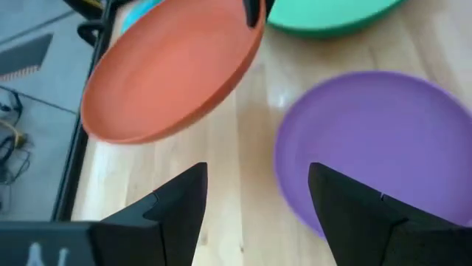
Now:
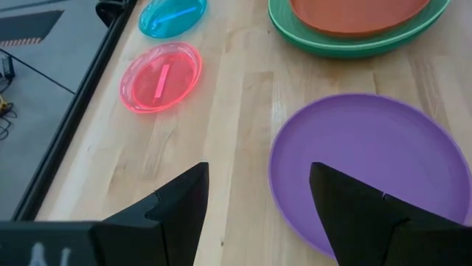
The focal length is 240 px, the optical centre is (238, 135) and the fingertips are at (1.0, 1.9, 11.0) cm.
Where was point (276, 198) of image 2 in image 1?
[287, 198]
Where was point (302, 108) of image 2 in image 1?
[300, 97]
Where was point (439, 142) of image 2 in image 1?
[450, 111]
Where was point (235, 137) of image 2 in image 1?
[236, 138]
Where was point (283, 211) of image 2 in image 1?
[296, 211]
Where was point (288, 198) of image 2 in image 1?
[300, 195]
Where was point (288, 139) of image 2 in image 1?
[291, 132]
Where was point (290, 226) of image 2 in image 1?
[306, 226]
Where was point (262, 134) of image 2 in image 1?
[263, 130]
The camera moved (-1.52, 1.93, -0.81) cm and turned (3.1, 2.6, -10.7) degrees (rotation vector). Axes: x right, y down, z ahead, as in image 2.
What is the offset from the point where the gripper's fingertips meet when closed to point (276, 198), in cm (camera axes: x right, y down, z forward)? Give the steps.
In image 1: (287, 198)
Lens distortion: small
With the camera's turn undone = (287, 198) rotated by (-3.1, -2.6, 10.7) degrees = (263, 219)
Shift in y = 219 − 198 = 21 px
Pixels from centre = 219 − 135 = 84 px
Depth = (focal length × move down − pixels from centre × move ahead) ÷ shift = (240 × 1.93 − 84 × (-0.81)) ÷ 21 = (463.2 − (-68.04)) ÷ 21 = 531.24 ÷ 21 = 25.3 cm
Right of the camera = (x − centre x) × depth ÷ focal length = (276 − 238) × 25.3 ÷ 240 = 4.0 cm
Down from the camera = (y − centre y) × depth ÷ focal length = (198 − 135) × 25.3 ÷ 240 = 6.6 cm
From the fingertips = (right, down, depth) − fingertips = (4.0, 6.6, 25.3) − (1.0, 1.9, 11.0) = (3.0, 4.7, 14.3) cm
Between the fingers? no
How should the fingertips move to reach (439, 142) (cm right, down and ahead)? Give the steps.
In image 1: (450, 111)
Lens distortion: small
With the camera's turn undone = (450, 111) rotated by (-3.1, -2.6, 10.7) degrees = (431, 162)
Shift in y = 162 − 142 = 20 px
Pixels from centre = 162 − 135 = 27 px
Depth = (focal length × move down − pixels from centre × move ahead) ÷ shift = (240 × 1.93 − 27 × (-0.81)) ÷ 20 = (463.2 − (-21.87)) ÷ 20 = 485.07 ÷ 20 = 24.3 cm
Right of the camera ≈ 20.8 cm
Down from the camera ≈ 0.8 cm
From the fingertips = (right, down, depth) − fingertips = (20.8, 0.8, 24.3) − (1.0, 1.9, 11.0) = (19.8, -1.1, 13.3) cm
Between the fingers? no
